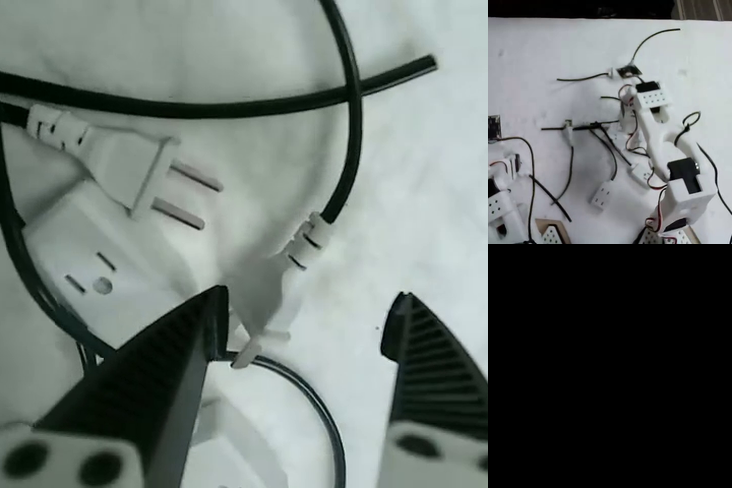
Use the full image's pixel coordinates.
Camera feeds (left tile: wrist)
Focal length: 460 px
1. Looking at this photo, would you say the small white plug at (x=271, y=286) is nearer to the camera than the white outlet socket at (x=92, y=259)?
no
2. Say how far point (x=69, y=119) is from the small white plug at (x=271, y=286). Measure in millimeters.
74 millimeters
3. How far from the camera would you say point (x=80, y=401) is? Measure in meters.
0.089 meters
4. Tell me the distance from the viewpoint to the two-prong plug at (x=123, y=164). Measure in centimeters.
12.0 centimeters
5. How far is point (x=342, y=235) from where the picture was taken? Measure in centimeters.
14.0 centimeters
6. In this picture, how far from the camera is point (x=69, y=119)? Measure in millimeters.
119 millimeters
